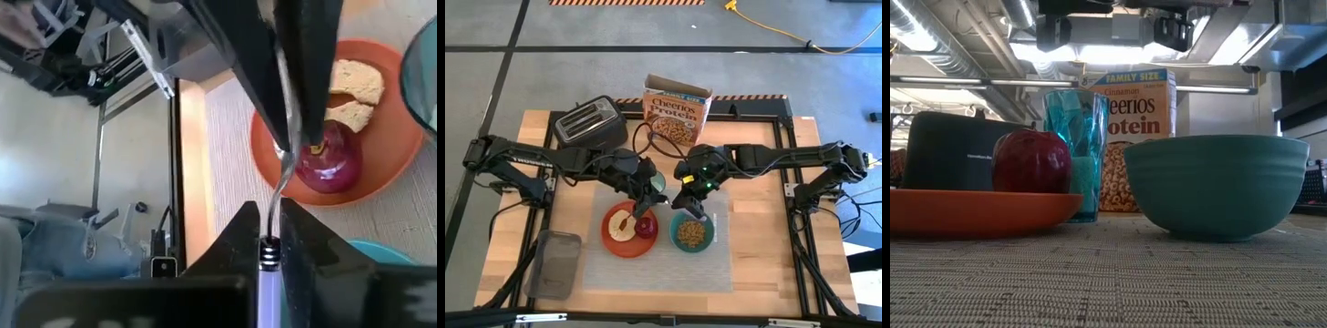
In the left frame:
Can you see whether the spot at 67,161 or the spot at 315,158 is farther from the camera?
The spot at 67,161.
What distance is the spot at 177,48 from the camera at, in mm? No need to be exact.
517 mm.
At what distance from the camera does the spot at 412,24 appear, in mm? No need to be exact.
311 mm.
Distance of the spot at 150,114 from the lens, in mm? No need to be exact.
2164 mm.
